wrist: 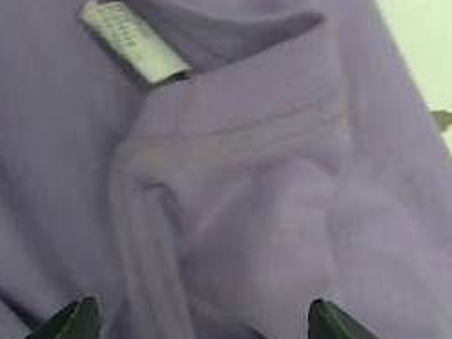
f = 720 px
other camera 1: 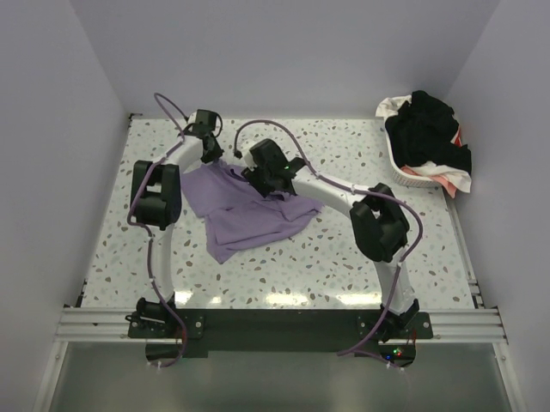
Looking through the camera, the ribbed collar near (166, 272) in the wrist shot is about 190 mm away.
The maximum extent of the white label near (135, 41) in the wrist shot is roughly 31 mm.
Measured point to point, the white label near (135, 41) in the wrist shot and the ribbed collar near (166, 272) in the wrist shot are 65 mm apart.
